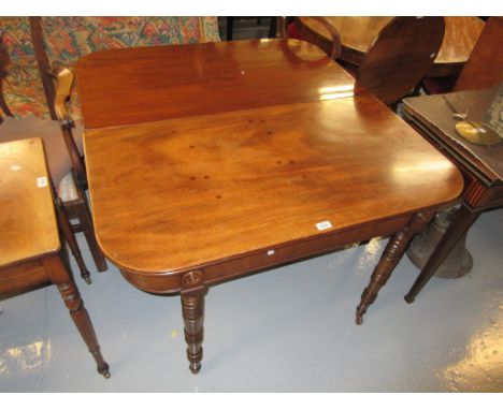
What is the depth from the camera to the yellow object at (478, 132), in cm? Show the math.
Edges: (454, 125), (499, 142)
Actual size across the line of sight ≈ 15.6 cm
Apparent size = √((499 − 454)² + (142 − 125)²) = 48 px
Focal length ≈ 330 px
Distance = focal length × actual size / apparent size = 330 × 15.6 / 48 = 107.2 cm
